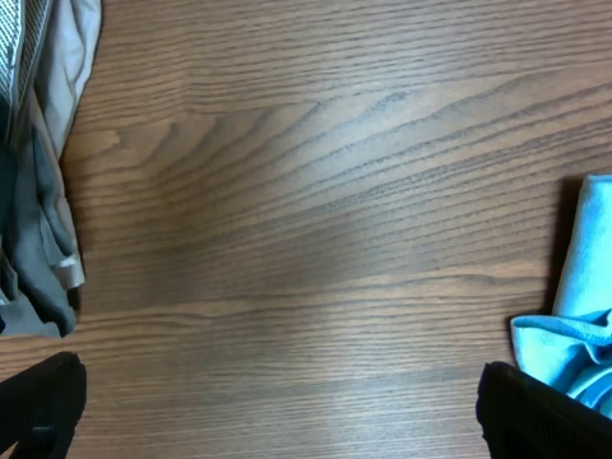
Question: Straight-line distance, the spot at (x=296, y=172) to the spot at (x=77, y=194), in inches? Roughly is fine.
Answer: roughly 6 inches

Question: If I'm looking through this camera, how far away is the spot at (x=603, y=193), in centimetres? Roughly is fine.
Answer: roughly 25 centimetres

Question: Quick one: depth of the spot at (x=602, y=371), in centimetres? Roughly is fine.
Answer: roughly 26 centimetres

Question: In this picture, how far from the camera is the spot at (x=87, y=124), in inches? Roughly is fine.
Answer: roughly 10 inches

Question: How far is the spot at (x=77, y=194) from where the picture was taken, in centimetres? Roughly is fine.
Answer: roughly 27 centimetres

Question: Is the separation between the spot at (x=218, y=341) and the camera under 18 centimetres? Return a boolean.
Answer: false

